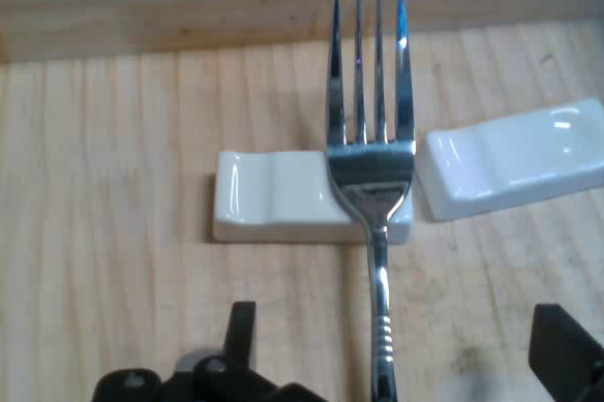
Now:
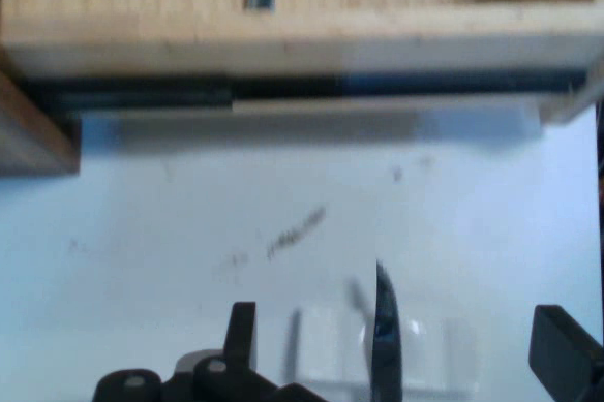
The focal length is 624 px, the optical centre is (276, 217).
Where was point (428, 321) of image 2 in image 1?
out of view
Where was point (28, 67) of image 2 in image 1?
out of view
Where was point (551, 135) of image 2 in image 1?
out of view
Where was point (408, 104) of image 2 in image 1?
out of view
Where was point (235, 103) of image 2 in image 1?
out of view
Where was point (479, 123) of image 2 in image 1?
out of view
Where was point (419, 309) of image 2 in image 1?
out of view
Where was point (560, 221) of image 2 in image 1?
out of view
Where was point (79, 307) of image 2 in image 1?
out of view
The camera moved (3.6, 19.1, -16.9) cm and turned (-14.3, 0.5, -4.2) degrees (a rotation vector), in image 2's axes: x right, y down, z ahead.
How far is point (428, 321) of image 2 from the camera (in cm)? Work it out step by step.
In image 1: out of view, so can't triangulate
Depth by eye ≈ 34.6 cm
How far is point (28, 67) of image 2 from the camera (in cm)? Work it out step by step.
In image 1: out of view, so can't triangulate
Depth by eye ≈ 29.7 cm
